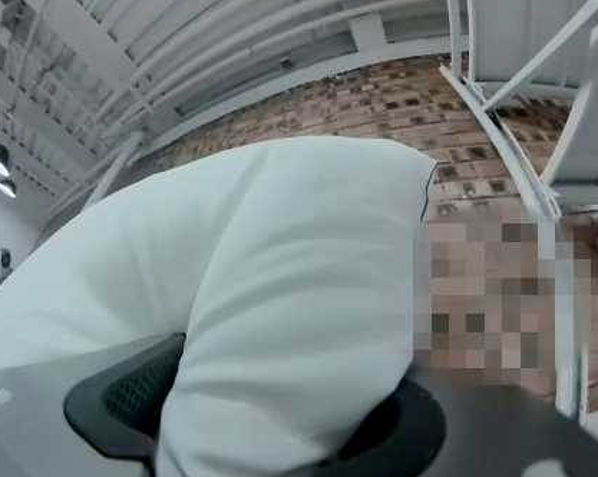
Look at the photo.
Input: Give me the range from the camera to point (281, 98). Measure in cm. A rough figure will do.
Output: Point (281, 98) appears at a camera distance of 106 centimetres.
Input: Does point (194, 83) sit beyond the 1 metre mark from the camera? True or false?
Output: true
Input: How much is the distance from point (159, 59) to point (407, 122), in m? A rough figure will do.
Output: As the crow flies, point (159, 59) to point (407, 122) is 1.58 metres.
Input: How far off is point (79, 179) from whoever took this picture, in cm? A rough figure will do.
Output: Point (79, 179) lies at roughly 237 centimetres from the camera.
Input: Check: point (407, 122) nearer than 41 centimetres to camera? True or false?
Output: false
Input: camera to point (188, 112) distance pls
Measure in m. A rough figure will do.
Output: The z-distance from the camera to point (188, 112) is 1.90 metres.
